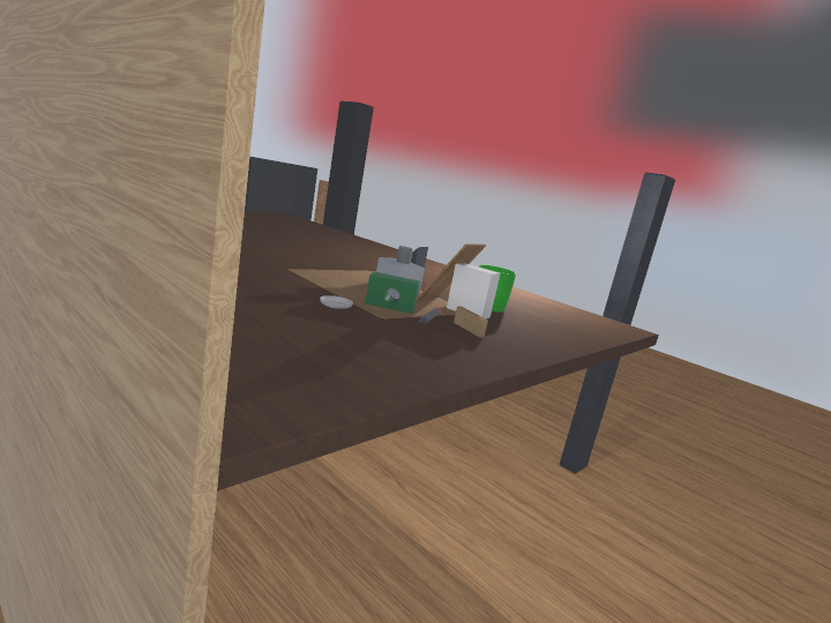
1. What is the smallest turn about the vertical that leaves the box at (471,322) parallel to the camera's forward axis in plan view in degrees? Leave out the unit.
34
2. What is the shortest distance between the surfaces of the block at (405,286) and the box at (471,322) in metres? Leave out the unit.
0.083
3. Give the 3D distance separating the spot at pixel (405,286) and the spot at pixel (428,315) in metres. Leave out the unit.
0.078
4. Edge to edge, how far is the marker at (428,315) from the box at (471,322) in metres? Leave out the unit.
0.036
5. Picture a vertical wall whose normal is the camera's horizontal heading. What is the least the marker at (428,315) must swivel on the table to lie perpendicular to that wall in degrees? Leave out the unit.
17
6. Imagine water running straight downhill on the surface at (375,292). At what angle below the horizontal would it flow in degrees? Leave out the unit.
90
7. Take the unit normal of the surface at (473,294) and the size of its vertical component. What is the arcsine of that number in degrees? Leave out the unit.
0
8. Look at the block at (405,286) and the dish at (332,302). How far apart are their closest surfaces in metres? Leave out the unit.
0.038
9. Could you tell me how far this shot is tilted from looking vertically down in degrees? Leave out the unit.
75
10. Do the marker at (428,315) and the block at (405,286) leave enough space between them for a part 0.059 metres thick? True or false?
False
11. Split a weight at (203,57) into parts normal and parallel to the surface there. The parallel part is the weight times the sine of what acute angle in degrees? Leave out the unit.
90
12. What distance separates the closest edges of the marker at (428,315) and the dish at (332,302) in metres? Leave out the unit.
0.130
